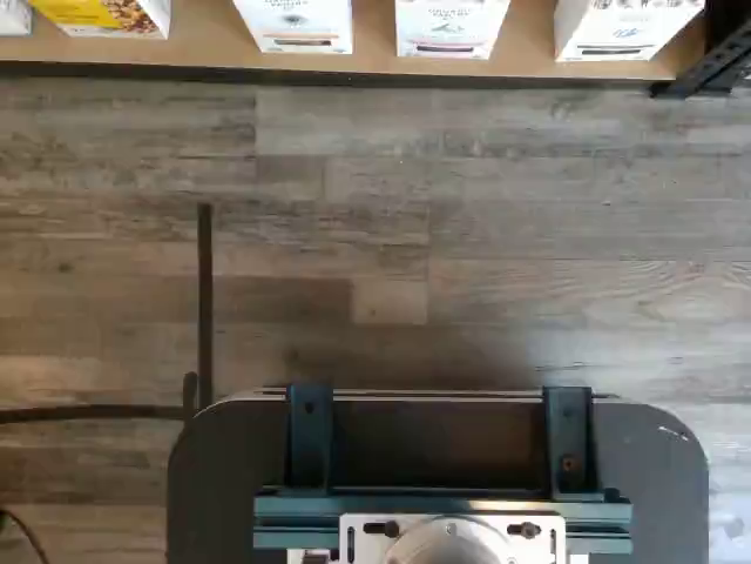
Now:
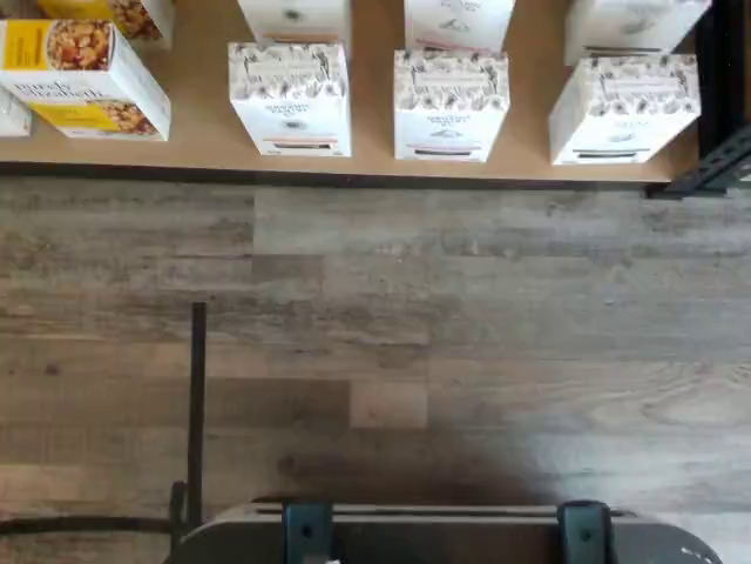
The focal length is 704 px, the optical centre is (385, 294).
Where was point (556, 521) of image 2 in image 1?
[541, 400]
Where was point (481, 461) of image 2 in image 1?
[479, 355]
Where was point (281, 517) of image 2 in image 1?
[284, 396]
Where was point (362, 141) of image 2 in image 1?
[363, 37]
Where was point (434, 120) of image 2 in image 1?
[435, 13]
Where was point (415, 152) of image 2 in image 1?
[417, 48]
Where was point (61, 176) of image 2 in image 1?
[64, 75]
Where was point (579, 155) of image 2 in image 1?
[583, 51]
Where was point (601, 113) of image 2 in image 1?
[604, 6]
